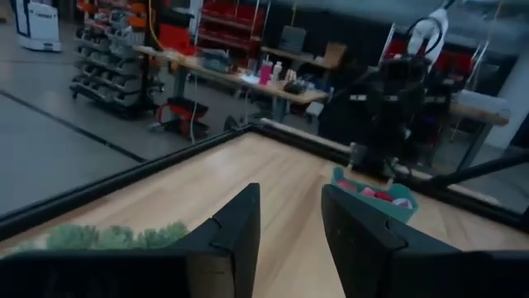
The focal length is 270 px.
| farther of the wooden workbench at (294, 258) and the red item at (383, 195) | The red item |
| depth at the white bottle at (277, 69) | 2.354 metres |
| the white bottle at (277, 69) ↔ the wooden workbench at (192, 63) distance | 0.758 metres |
